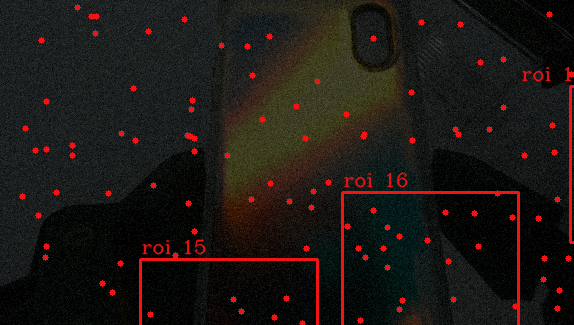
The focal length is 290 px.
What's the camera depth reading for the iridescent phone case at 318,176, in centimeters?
Seen from the camera, the iridescent phone case at 318,176 lies at a depth of 9 centimeters.

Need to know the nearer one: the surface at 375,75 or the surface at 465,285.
Between the surface at 375,75 and the surface at 465,285, the one more in the foreground is the surface at 375,75.

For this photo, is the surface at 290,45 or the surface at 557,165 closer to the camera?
Comparing how far the surface at 290,45 and the surface at 557,165 are from the camera, the nearer is the surface at 290,45.

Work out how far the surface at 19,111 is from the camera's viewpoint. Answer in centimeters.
The distance between the lens and the surface at 19,111 is 16 centimeters.

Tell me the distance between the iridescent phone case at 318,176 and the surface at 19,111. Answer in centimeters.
distance from the iridescent phone case at 318,176 to the surface at 19,111 is roughly 18 centimeters

